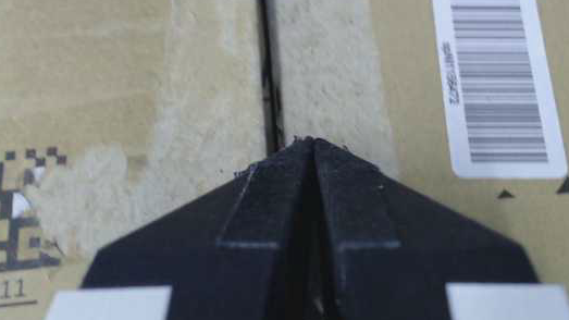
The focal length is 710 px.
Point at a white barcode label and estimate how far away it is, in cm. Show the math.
Pixel: (499, 76)
Edge pixels: (442, 87), (549, 75)
Size in the image = √((549 − 442)² + (87 − 75)²) = 108 px
True size ≈ 2.7 cm
Depth = focal length × true size ÷ size in the image = 710 × 2.7 ÷ 108 = 17.8 cm
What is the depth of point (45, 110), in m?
0.165
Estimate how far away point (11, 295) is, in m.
0.146
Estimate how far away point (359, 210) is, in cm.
11.2
